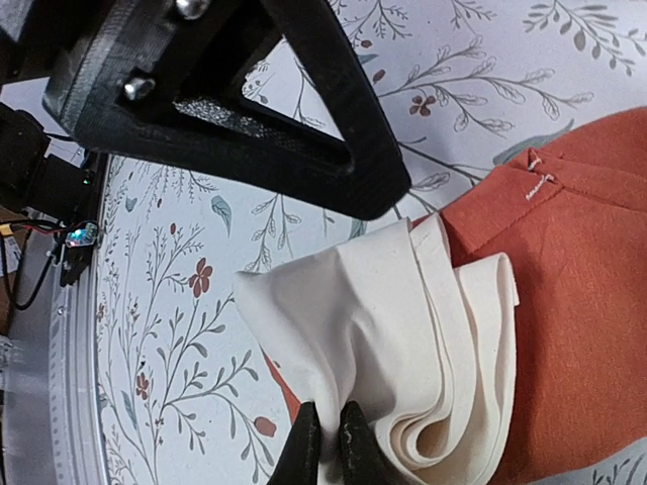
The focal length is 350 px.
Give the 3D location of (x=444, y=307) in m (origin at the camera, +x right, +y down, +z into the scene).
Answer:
(0.030, 0.017, 0.081)

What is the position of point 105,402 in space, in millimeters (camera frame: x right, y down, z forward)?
(-151, 112, 186)

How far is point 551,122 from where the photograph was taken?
0.326 feet

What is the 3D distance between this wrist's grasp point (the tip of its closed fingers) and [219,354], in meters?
0.069

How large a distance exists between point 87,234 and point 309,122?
23.2 centimetres

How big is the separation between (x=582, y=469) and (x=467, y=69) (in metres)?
0.151

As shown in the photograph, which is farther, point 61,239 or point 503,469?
point 61,239

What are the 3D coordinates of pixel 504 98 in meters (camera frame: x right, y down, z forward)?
(0.069, -0.054, 0.112)

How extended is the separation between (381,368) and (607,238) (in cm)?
7.2

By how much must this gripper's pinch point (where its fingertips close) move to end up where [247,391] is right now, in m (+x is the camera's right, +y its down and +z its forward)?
(-0.033, 0.009, 0.035)

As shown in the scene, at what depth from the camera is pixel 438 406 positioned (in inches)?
2.82

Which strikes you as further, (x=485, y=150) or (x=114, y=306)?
(x=114, y=306)

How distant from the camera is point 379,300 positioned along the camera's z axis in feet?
0.299

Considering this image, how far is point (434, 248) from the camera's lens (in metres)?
0.086

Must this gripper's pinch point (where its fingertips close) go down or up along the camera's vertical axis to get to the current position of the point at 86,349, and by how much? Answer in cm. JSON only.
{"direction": "down", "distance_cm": 3.6}

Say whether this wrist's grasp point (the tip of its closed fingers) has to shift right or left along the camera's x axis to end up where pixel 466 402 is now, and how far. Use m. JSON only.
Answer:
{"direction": "right", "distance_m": 0.031}

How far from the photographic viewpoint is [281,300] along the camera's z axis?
0.091 m

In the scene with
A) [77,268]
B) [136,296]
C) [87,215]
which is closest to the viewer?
[136,296]

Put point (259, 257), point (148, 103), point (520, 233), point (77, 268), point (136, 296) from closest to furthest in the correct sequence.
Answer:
point (148, 103), point (520, 233), point (259, 257), point (136, 296), point (77, 268)

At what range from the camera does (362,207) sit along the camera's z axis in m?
0.080

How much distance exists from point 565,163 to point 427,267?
5.9cm

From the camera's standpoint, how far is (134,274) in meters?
0.210

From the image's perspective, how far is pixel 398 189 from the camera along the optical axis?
3.08 inches

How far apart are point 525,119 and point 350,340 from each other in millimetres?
98

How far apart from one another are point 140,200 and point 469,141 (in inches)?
9.29

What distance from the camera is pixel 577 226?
0.258ft

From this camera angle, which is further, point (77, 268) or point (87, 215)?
point (87, 215)
